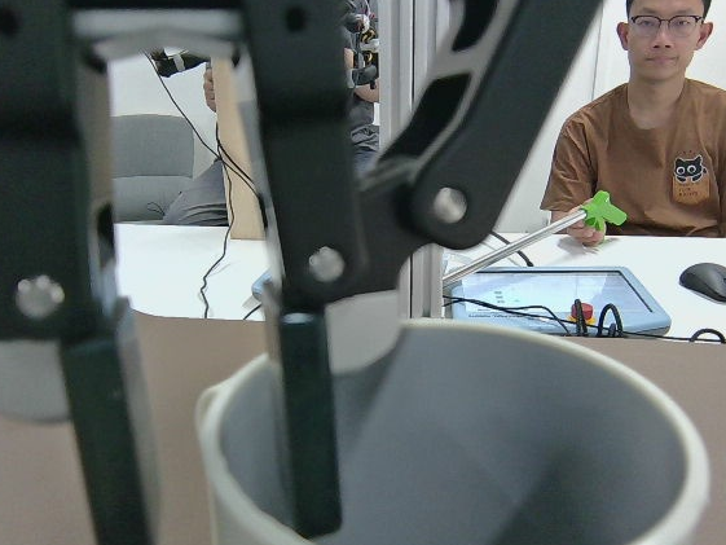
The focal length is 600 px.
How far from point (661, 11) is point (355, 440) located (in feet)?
4.819

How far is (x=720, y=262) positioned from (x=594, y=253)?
0.221 m

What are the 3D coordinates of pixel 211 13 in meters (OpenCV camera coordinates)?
(-0.021, -0.036, 0.084)

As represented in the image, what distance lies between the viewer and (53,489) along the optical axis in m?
0.432

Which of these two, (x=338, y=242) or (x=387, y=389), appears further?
(x=387, y=389)

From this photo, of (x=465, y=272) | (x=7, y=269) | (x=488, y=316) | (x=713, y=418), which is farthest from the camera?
(x=465, y=272)

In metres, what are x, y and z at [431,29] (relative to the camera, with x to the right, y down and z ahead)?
(0.060, -0.211, 0.519)

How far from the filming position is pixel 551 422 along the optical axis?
135mm

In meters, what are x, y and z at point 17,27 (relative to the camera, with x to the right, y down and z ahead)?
(-0.042, -0.030, 0.074)

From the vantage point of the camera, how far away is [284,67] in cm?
8.3

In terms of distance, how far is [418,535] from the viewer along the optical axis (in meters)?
0.146

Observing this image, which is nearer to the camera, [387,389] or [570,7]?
[570,7]

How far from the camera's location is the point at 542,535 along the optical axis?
0.139 m

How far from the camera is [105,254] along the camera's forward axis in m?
0.093

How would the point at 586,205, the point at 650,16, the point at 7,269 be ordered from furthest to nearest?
the point at 650,16, the point at 586,205, the point at 7,269

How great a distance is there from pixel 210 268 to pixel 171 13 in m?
1.091

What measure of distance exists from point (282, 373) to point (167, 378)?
1.673ft

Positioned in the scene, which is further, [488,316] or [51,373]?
[488,316]

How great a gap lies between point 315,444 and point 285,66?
0.188 feet

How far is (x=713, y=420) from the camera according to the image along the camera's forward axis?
0.483m

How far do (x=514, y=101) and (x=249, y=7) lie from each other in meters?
0.044

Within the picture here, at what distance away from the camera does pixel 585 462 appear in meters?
0.130

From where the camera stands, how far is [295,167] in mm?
89
